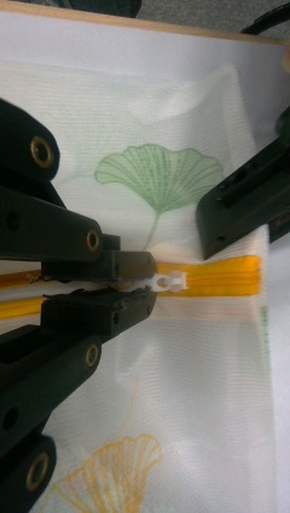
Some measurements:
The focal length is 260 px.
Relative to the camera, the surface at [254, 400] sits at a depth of 124 mm.
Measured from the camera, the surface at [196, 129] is 123 mm away.
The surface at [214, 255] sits 105 mm from the camera.
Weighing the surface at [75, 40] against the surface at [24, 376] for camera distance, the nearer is the surface at [24, 376].
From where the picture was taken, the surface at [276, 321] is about 151 mm away.
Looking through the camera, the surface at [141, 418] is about 116 mm away.
